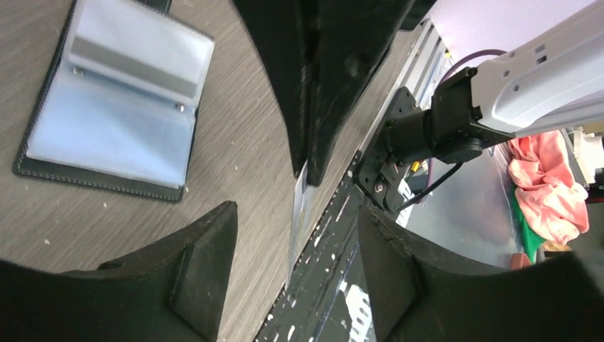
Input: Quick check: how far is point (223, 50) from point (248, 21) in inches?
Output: 9.0 inches
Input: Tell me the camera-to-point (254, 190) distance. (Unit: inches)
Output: 11.5 inches
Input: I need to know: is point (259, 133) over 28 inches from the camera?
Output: no
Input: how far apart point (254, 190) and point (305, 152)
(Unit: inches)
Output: 6.4 inches
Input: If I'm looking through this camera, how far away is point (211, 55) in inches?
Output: 11.3 inches
